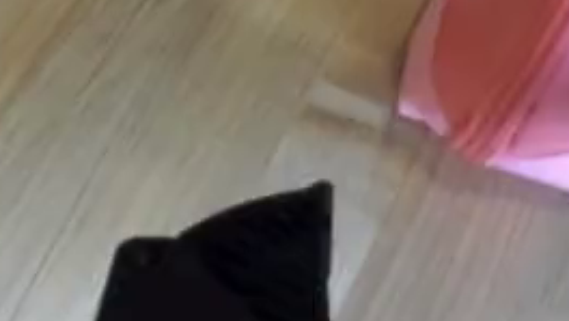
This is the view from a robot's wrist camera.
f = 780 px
Looking at this photo, what's the depth of the spot at pixel (565, 216)?
=> From the look of it, the spot at pixel (565, 216) is 27.4 cm from the camera.
Find which of the spot at pixel (167, 270) and the spot at pixel (29, 160) lies farther from the camera.
=> Of the spot at pixel (167, 270) and the spot at pixel (29, 160), the more distant from the viewpoint is the spot at pixel (29, 160).
Please report the distance between the lens and the spot at pixel (451, 276).
=> The depth of the spot at pixel (451, 276) is 26.7 cm.
Camera-to-spot at pixel (102, 164) range?
=> Along the camera's viewing axis, the spot at pixel (102, 164) is 28.3 cm out.
What's the z-distance of the spot at pixel (434, 156) from the camera?
=> Along the camera's viewing axis, the spot at pixel (434, 156) is 28.3 cm out.
Find the depth of the spot at pixel (438, 231).
=> From the look of it, the spot at pixel (438, 231) is 27.3 cm from the camera.
What's the distance between the spot at pixel (167, 270) and the spot at pixel (102, 164)?
=> From the spot at pixel (167, 270) to the spot at pixel (102, 164) it is 14.2 cm.
